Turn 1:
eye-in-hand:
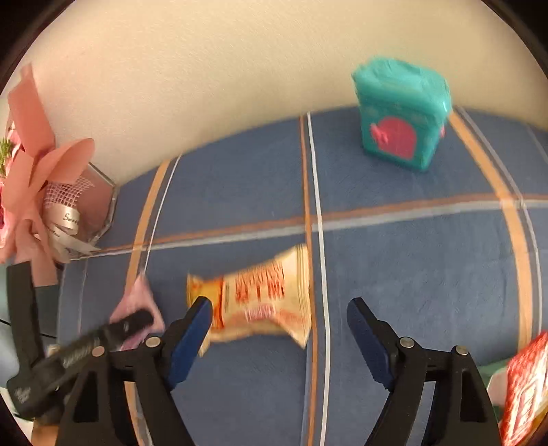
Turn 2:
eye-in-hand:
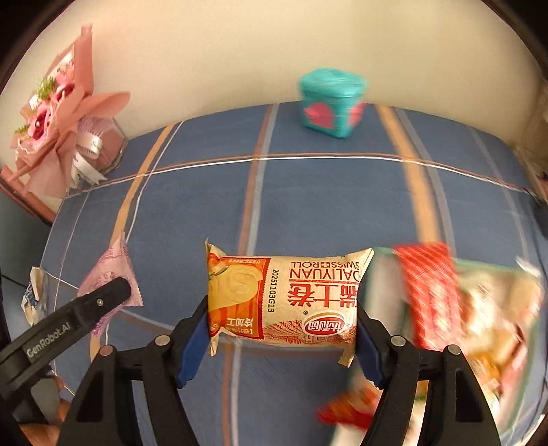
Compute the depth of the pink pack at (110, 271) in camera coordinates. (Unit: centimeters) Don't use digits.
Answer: Twelve centimetres
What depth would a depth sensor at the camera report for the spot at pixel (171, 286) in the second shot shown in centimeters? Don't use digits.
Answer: Twenty-one centimetres
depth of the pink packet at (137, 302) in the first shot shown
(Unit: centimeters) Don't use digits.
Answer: Seventeen centimetres
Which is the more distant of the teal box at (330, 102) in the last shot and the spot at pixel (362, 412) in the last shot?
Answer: The teal box at (330, 102) in the last shot
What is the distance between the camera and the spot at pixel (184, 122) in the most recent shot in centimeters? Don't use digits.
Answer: Thirty-five centimetres
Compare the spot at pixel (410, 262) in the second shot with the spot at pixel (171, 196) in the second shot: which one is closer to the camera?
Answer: The spot at pixel (410, 262) in the second shot
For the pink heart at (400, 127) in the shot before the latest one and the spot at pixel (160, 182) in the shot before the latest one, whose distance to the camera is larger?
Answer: The spot at pixel (160, 182) in the shot before the latest one
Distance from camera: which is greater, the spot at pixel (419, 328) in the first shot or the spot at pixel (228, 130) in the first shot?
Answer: The spot at pixel (228, 130) in the first shot
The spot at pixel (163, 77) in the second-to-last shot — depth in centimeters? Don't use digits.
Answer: Twenty centimetres
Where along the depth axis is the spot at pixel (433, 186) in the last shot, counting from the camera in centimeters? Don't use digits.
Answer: Twenty-one centimetres
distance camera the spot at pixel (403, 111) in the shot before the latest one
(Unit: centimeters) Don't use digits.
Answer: Twelve centimetres
